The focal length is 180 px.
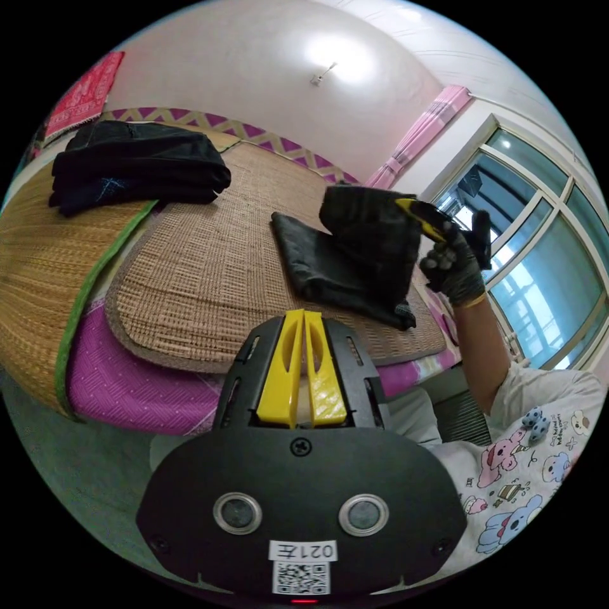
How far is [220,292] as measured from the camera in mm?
205

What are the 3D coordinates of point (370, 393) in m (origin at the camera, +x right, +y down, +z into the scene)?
(0.027, 0.037, 0.070)

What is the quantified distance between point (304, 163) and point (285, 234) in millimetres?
1734

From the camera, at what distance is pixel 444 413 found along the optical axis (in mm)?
880

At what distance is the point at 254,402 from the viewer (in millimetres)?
64

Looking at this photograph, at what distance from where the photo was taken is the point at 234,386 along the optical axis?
0.234ft

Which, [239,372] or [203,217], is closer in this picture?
[239,372]

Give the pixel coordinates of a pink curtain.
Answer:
[422, 136]

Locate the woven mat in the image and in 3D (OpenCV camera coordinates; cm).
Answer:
(203, 273), at (-13.5, -4.6, 20.6)

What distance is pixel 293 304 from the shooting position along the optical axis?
264mm

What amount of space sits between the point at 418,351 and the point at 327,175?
1.940 meters

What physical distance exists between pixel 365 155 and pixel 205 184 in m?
1.950

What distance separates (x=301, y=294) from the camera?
283mm

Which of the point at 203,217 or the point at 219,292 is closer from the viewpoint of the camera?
the point at 219,292

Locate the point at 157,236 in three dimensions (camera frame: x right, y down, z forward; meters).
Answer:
(-0.214, -0.103, 0.188)

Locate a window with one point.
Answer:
(533,254)

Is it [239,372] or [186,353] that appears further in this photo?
[186,353]

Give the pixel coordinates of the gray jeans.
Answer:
(355,254)

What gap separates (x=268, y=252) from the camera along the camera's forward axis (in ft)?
1.010

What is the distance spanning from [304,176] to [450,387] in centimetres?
175.0

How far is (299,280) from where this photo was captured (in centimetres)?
26.9
